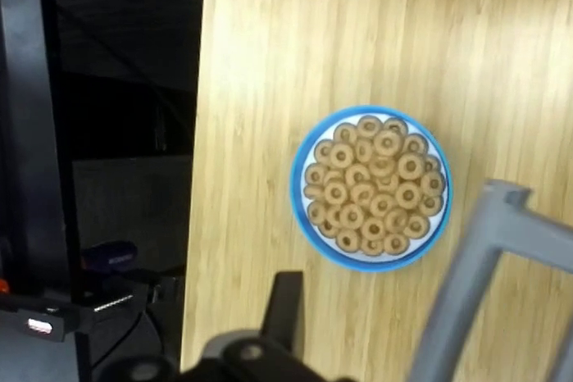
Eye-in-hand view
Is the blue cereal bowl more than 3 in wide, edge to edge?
yes
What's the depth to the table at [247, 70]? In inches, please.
Looking through the camera, the table is about 16.1 in away.
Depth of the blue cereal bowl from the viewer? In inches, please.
In this image, the depth of the blue cereal bowl is roughly 14.1 in.
